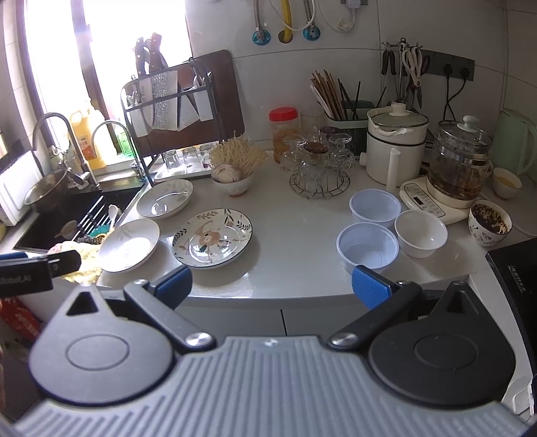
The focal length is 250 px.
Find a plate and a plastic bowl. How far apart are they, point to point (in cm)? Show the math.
Plate: pixel (213, 237), depth: about 54.6 cm
Plastic bowl: pixel (379, 207), depth: about 54.3 cm
Difference across the image: about 38.8 cm
Depth difference = 54.6 - 54.3 = 0.3 cm
Distance = sqrt(difference across the image^2 + depth difference^2) = sqrt(38.8^2 + 0.3^2) = 38.8 cm
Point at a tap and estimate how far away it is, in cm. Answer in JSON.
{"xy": [88, 175], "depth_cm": 83.8}
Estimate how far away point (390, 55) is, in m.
0.59
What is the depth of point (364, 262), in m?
0.45
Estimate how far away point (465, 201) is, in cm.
44.8
